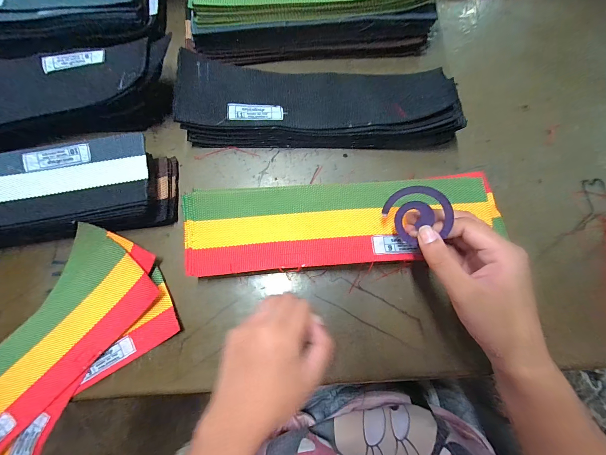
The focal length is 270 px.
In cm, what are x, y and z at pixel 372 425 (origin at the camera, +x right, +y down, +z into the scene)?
(7.6, 21.6, 29.8)

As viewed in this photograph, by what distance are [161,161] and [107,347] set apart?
0.199m

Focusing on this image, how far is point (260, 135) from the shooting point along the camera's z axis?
30.9cm

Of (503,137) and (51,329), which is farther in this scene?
(503,137)

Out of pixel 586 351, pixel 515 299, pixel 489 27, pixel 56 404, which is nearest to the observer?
pixel 515 299

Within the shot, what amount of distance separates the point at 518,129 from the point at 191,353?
44.7cm

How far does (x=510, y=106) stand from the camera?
1.101 ft

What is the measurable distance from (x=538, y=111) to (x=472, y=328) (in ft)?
0.987

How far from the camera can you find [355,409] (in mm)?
316

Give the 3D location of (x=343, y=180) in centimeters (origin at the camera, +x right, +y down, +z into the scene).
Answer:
(4.7, -5.4, 31.5)

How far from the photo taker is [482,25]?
0.367m

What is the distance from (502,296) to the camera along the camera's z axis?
0.193 m

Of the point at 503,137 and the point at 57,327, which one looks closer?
the point at 57,327

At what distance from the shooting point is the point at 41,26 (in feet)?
1.075

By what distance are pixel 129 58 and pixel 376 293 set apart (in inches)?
14.53

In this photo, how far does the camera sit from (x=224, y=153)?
0.320 meters

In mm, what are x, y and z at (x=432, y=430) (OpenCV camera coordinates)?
(133, 208, 279)

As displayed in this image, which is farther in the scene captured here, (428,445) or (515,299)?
(428,445)

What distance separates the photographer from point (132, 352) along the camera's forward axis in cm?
26.9

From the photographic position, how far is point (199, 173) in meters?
0.310

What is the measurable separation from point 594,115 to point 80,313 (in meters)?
0.613

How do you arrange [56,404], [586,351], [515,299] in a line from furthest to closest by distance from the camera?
[586,351] > [56,404] > [515,299]

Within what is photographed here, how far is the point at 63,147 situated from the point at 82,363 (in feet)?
0.697
